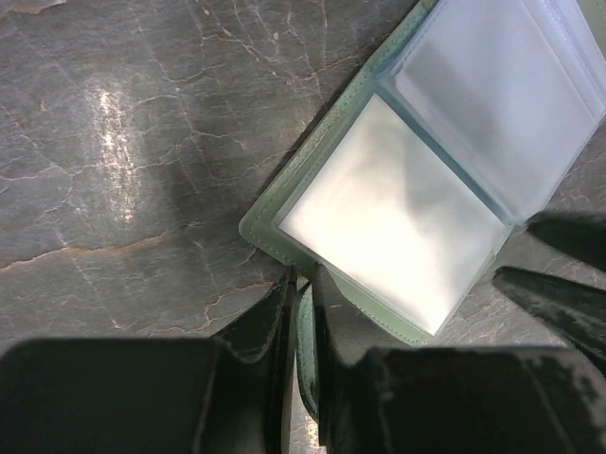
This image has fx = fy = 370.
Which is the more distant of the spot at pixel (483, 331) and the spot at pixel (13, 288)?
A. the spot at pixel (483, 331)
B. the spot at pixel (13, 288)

A

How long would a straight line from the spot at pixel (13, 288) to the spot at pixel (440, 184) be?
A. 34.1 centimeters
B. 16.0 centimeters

B

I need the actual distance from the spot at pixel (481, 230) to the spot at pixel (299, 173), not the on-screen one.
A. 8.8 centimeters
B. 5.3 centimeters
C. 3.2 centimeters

A

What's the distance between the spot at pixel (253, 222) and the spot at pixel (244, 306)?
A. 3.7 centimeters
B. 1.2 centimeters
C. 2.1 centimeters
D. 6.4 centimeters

A

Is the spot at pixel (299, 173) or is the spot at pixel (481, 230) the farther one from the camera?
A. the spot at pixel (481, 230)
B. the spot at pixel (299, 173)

A

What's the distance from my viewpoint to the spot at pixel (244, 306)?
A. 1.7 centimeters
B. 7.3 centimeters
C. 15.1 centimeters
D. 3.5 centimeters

C

